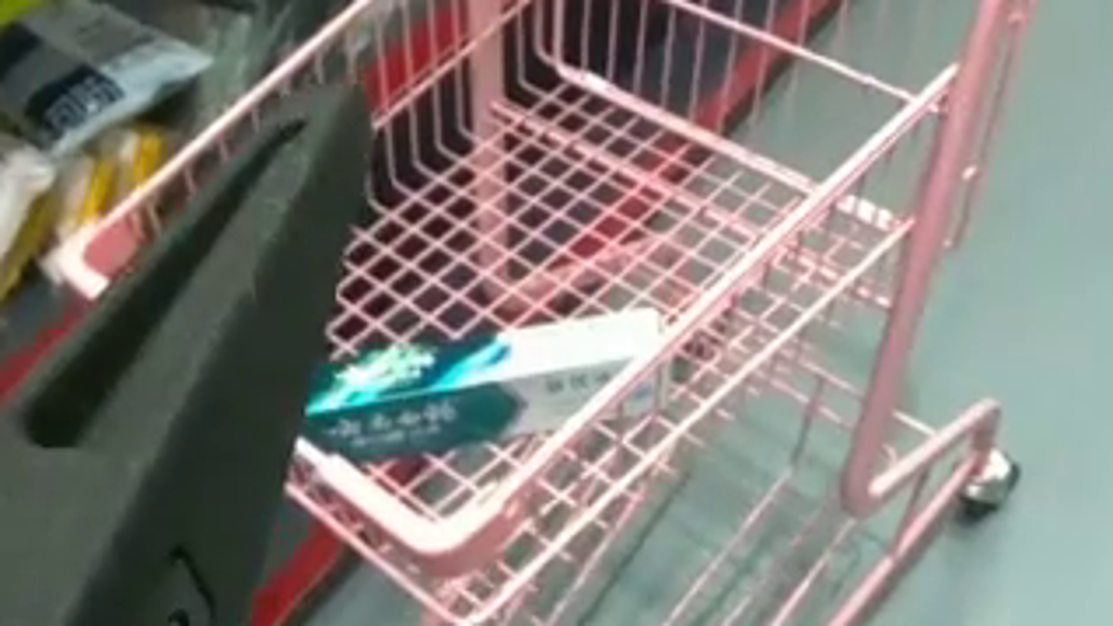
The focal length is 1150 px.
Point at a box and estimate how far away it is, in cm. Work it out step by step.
Position in the image: (414, 400)
Endpoints: (479, 340), (494, 437)
Size in pixels = sqrt((494 - 479)^2 + (437 - 340)^2) = 98 px
Real size: about 5.8 cm
Distance = focal length * real size / size in pixels = 1150 * 5.8 / 98 = 68.1 cm
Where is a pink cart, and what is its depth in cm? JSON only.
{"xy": [649, 554], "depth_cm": 123.8}
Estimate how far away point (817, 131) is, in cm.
163.4
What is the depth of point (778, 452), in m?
1.311
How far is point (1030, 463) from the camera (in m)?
1.268
